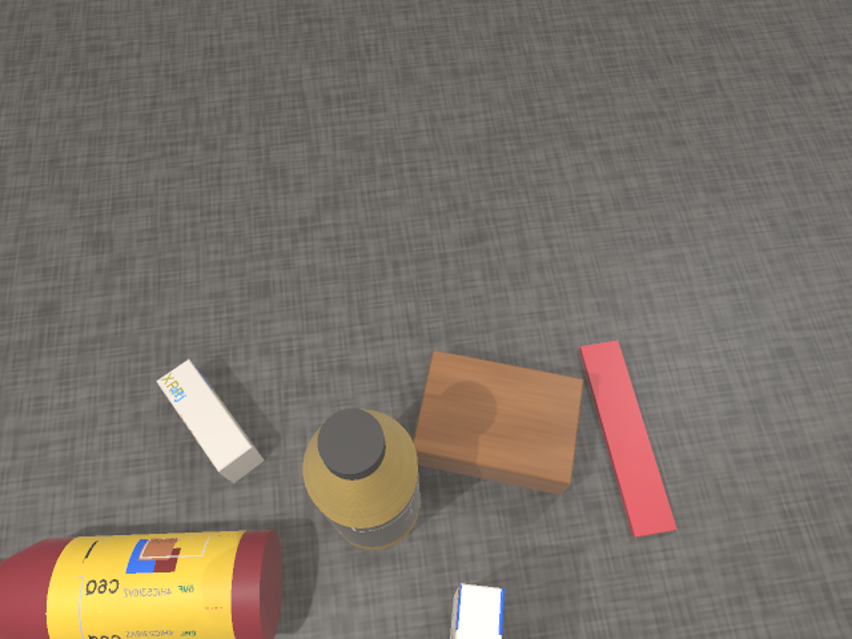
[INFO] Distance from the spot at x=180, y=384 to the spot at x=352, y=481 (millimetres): 178
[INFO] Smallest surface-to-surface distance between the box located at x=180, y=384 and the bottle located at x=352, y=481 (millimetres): 50
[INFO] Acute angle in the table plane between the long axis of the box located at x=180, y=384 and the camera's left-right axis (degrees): 51
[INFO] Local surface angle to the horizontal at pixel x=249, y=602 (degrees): 19
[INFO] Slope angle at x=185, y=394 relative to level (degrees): 0
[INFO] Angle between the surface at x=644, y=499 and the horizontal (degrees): 0
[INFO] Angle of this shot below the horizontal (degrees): 65
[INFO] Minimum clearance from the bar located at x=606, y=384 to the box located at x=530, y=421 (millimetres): 13
